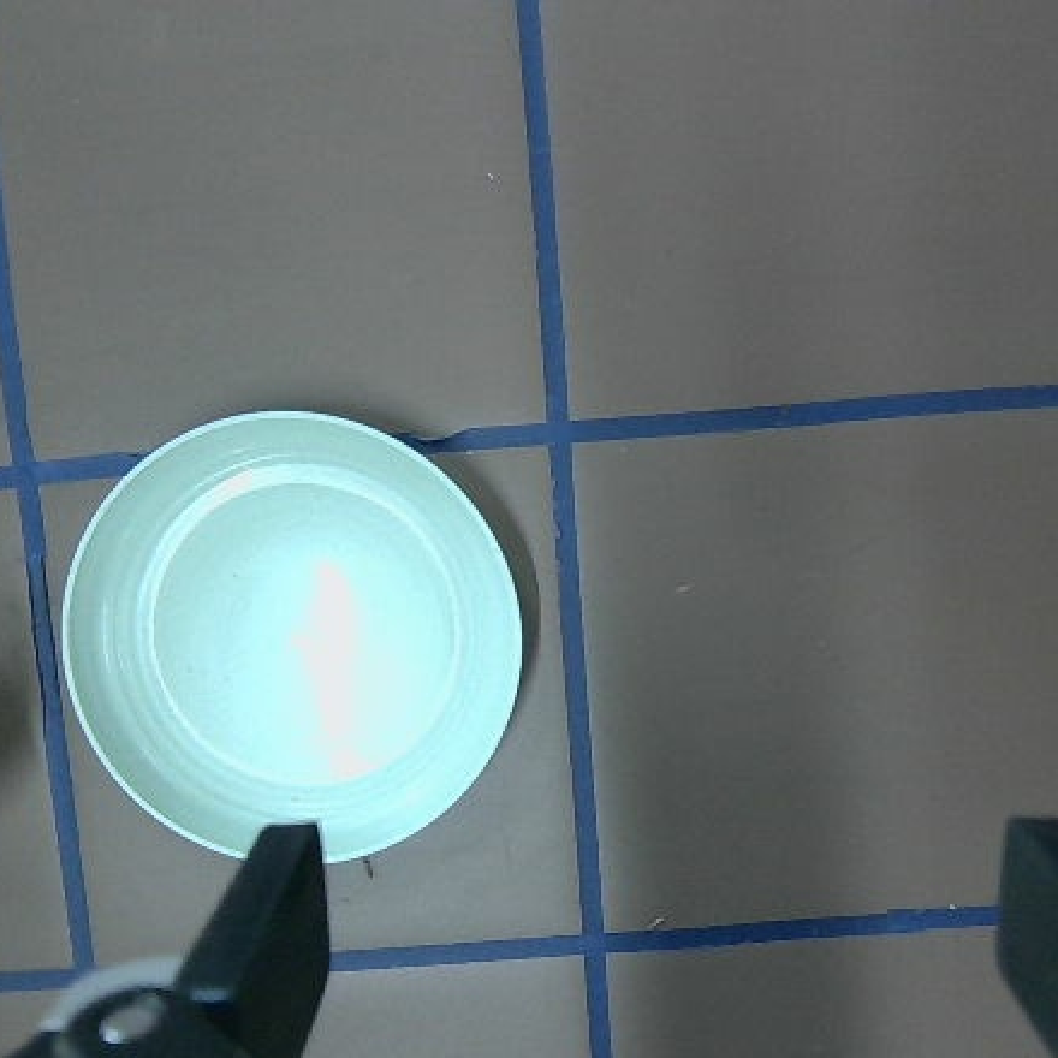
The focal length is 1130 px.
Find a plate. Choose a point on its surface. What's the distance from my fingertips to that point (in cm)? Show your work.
Where the fingertips would meet: at (661, 846), depth ≈ 15.9 cm
Plate: at (296, 626), depth ≈ 50.0 cm
Ahead = object depth - fingertip depth = 50.0 - 15.9 = 34.1 cm
Right of the fingertips ≈ -13.7 cm
Down from the fingertips ≈ -1.5 cm
Distance = √(ahead² + right² + down²) = √(34.1² + (-13.7)² + (-1.5)²) = 36.8 cm
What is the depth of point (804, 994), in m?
0.524
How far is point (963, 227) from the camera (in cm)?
48.4
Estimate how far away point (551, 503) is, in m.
0.498
